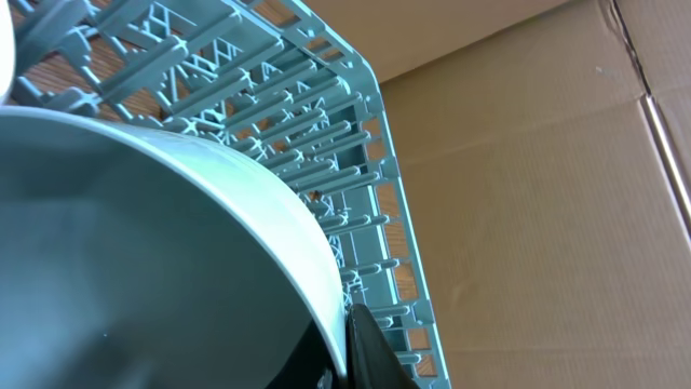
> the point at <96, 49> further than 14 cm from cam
yep
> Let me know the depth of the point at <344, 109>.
~48.9 cm
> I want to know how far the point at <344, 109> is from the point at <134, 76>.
~31.0 cm
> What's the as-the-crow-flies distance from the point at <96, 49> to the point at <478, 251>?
~62.4 cm
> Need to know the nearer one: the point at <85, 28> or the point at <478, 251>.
the point at <85, 28>
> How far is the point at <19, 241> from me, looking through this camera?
~11.8 cm
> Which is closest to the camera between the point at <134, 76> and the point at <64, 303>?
the point at <64, 303>
